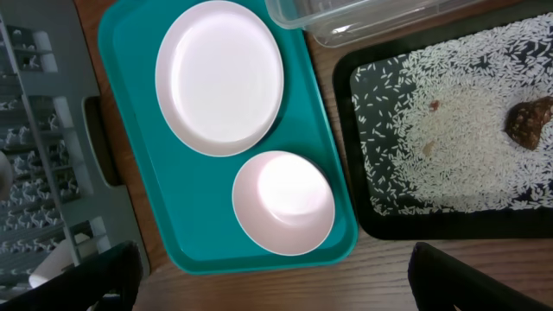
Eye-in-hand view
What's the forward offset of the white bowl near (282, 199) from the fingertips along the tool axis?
9.0 inches
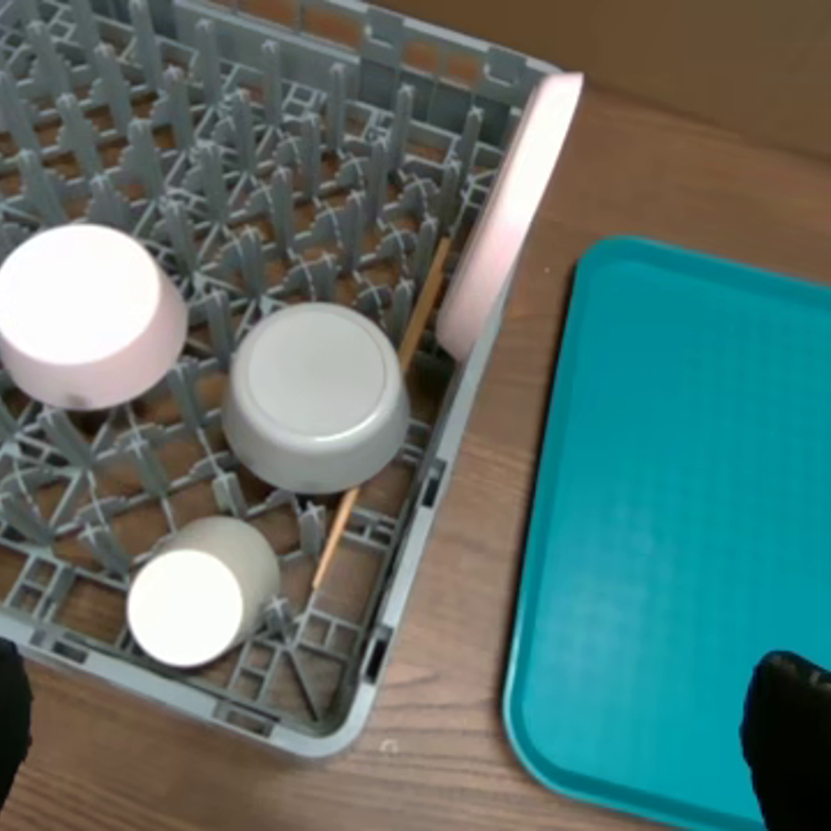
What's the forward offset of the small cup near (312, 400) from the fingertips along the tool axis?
12.5 inches
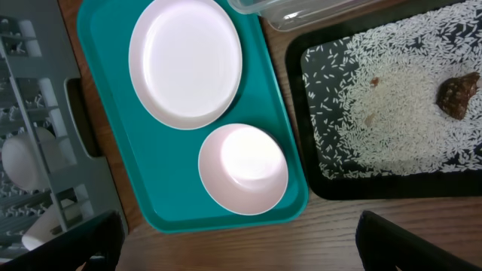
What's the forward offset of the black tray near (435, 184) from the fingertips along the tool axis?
5.7 inches
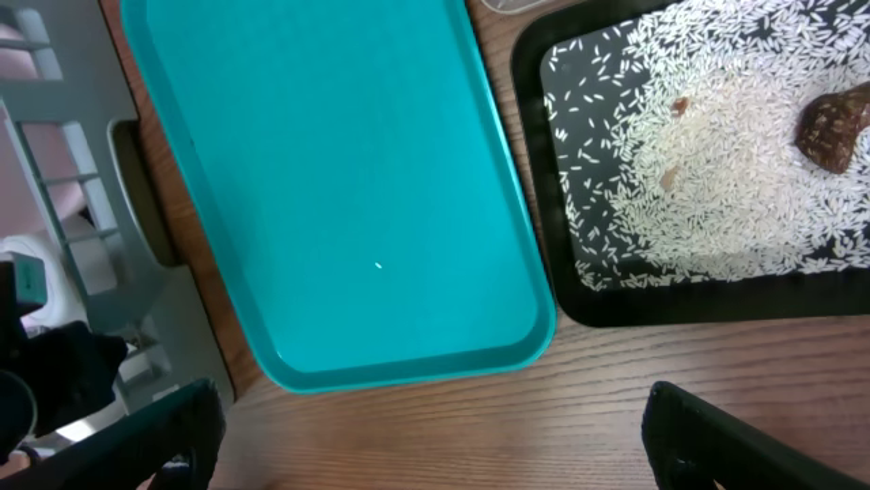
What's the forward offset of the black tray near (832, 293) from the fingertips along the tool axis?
5.7 inches
